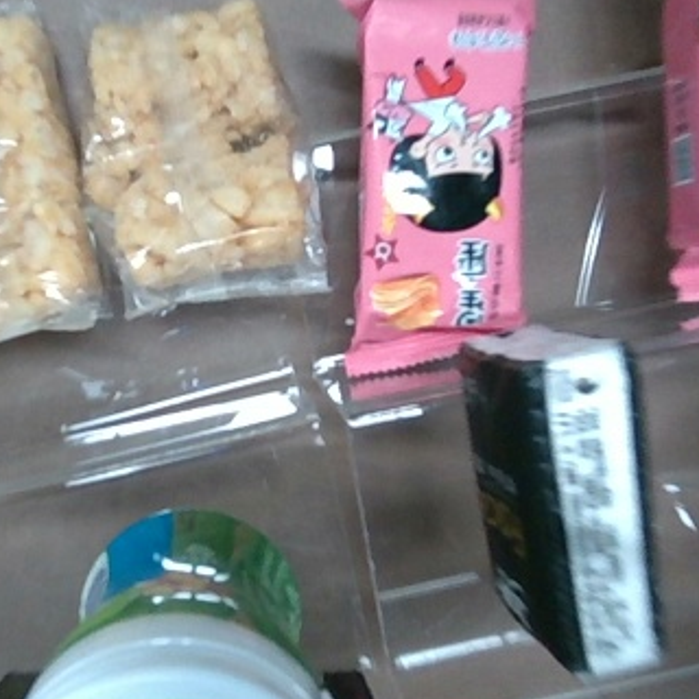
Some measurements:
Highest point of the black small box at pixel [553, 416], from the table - 14.3 centimetres.
